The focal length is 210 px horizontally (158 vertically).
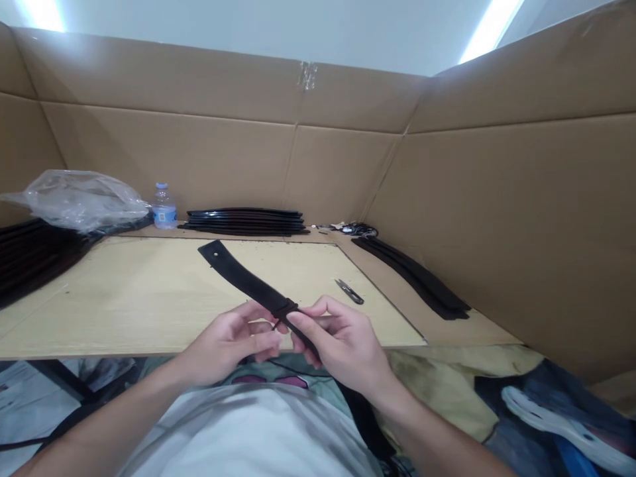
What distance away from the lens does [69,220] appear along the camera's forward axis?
0.37 meters

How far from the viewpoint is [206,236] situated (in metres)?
0.61

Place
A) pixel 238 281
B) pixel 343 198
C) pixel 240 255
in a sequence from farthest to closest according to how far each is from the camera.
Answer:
pixel 343 198 > pixel 240 255 > pixel 238 281

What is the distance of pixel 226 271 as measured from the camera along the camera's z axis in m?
0.20

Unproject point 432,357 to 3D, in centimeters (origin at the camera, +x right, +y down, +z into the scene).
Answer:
(24.1, 35.0, 55.4)

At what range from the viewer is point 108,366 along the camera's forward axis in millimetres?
663

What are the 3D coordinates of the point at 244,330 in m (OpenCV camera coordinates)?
(-0.088, 0.149, 0.241)

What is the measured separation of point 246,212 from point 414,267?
1.824 feet

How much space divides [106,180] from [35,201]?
0.514 ft

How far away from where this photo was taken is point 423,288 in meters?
0.58

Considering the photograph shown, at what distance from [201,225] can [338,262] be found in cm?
46.7

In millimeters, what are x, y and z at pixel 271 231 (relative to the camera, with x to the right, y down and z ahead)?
(-165, -34, 732)

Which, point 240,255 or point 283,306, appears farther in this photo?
point 240,255

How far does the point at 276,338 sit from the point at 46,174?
25.59 inches

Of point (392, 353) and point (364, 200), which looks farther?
point (364, 200)

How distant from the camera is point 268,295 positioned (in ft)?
0.71

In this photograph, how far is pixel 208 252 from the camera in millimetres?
194

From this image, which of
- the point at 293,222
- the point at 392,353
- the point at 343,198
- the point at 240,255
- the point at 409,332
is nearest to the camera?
the point at 409,332

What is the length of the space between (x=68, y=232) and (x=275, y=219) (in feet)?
2.00

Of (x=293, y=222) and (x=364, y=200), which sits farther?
(x=364, y=200)

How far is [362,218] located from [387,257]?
0.28 meters

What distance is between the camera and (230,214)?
686 mm

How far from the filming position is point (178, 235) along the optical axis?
586mm
